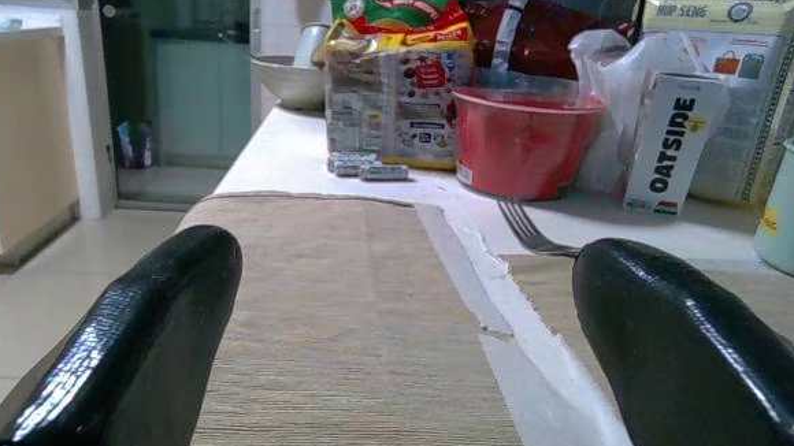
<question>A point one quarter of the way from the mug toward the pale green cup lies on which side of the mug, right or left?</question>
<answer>right</answer>
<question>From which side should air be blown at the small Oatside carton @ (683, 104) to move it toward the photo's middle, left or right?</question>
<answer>right</answer>
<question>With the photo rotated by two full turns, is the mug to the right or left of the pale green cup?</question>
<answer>left</answer>
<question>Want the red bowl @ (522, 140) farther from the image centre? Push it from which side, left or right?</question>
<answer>left</answer>
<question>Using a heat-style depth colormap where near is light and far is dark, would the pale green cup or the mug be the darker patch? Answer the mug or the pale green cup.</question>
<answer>the mug</answer>
